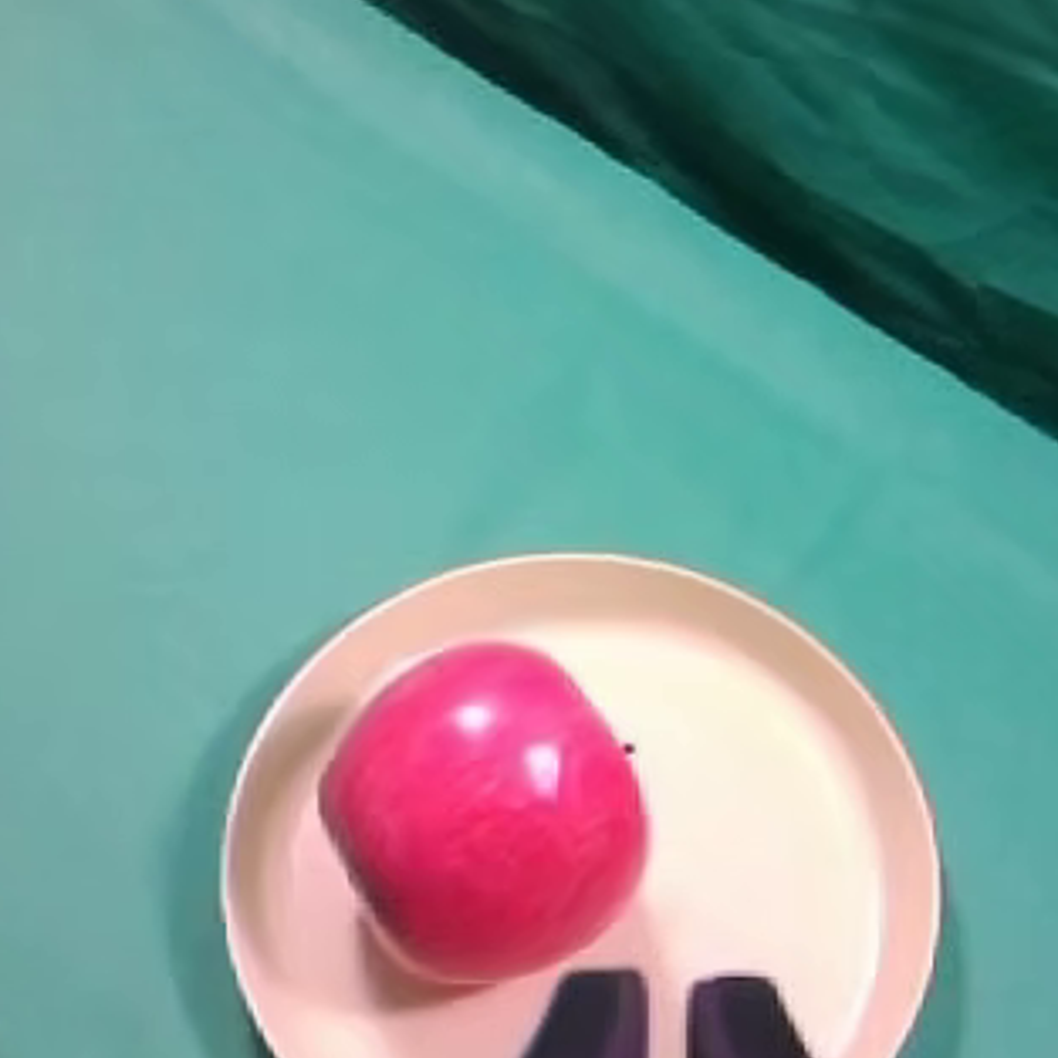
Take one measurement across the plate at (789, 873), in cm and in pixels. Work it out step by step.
Physical span ~ 18.2 cm
Edges: (229, 830), (936, 924)
Span in pixels = sqrt((936 - 229)**2 + (924 - 830)**2) = 713 px
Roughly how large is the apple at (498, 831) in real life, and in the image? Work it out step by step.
Physical span ~ 7.3 cm
Edges: (410, 670), (565, 955)
Span in pixels = sqrt((565 - 410)**2 + (955 - 670)**2) = 324 px
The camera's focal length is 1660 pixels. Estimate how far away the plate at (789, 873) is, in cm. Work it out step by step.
Distance = focal length * physical span / span in pixels = 1660 * 18.2 / 713 = 42.4 cm
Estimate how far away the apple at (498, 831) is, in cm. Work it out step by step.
Distance = focal length * physical span / span in pixels = 1660 * 7.3 / 324 = 37.4 cm
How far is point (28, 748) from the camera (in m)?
0.445
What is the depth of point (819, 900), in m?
0.444
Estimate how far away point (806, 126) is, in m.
0.570
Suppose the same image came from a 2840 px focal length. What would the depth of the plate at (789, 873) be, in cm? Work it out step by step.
Distance = focal length * physical span / span in pixels = 2840 * 18.2 / 713 = 72.5 cm
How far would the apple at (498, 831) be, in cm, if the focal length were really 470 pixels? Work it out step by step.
Distance = focal length * physical span / span in pixels = 470 * 7.3 / 324 = 10.6 cm
